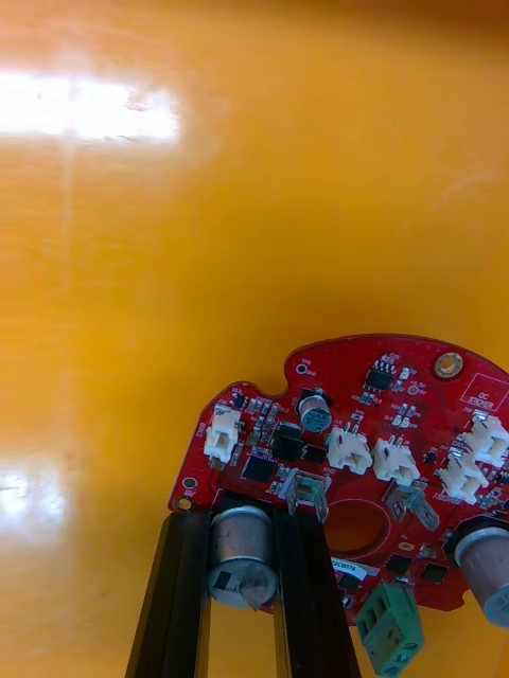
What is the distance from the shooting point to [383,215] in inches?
3.95

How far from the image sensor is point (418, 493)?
10.1 cm

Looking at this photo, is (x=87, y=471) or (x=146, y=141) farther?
(x=87, y=471)

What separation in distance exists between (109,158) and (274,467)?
0.262 ft

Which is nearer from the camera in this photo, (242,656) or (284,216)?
(284,216)

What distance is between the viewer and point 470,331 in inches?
4.38

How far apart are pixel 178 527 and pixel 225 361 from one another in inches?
1.58

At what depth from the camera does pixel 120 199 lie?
9.4cm

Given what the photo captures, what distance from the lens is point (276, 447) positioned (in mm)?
98

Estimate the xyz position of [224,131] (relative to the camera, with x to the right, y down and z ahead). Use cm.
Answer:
(-0.4, -4.4, 9.2)

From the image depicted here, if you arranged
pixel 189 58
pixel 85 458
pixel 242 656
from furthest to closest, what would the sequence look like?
pixel 242 656 → pixel 85 458 → pixel 189 58

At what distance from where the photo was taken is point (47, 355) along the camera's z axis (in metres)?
0.102

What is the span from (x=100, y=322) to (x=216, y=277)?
30 mm

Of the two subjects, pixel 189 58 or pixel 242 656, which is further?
pixel 242 656

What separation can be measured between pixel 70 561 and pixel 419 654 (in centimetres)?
12.2

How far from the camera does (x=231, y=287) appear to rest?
10.2cm

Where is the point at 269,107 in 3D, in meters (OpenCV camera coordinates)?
(0.006, -0.049, 0.091)

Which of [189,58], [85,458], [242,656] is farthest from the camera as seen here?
[242,656]

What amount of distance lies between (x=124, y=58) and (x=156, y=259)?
1.65 inches

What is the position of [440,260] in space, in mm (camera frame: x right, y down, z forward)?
(50, -17, 105)

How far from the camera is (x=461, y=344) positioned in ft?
0.368

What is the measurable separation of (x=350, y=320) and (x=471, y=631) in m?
0.124

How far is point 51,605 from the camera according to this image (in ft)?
0.402
